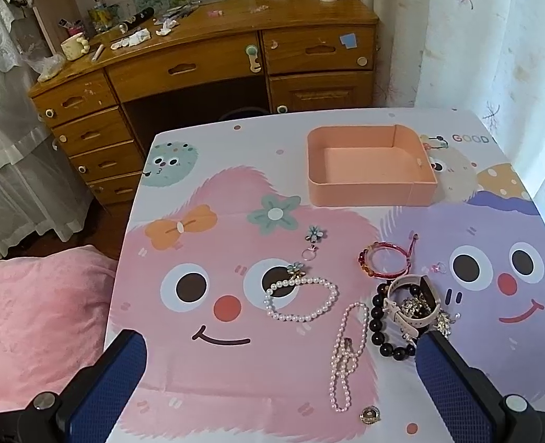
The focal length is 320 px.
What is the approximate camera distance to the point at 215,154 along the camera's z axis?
54.7 cm

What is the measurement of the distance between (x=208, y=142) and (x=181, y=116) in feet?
3.17

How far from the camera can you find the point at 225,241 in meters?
0.43

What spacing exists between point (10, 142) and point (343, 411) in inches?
51.65

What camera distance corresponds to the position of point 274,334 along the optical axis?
0.35 metres

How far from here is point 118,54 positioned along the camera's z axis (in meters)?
0.82

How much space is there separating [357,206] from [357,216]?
0.02 metres

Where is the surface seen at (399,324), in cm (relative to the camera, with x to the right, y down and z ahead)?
(13.2, 10.6, 30.5)

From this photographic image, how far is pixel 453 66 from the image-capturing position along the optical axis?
0.53 meters

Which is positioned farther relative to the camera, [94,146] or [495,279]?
[94,146]

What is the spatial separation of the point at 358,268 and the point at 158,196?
0.33 meters

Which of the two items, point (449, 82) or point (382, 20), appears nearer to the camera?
point (449, 82)

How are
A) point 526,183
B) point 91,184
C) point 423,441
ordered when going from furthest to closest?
1. point 91,184
2. point 526,183
3. point 423,441

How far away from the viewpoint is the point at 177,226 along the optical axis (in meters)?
0.46

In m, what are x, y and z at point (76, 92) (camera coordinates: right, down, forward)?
(-0.658, -0.445, 0.877)

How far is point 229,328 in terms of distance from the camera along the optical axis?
0.36 metres

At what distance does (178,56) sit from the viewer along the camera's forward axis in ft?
2.76

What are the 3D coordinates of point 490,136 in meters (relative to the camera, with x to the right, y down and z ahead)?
(0.425, -0.174, 0.511)

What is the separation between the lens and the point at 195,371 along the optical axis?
0.33 meters

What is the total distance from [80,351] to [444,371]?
63.8 cm

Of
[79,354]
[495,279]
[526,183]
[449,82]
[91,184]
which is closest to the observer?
[495,279]

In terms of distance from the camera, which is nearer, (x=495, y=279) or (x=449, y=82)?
(x=495, y=279)

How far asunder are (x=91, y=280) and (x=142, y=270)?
0.27 m
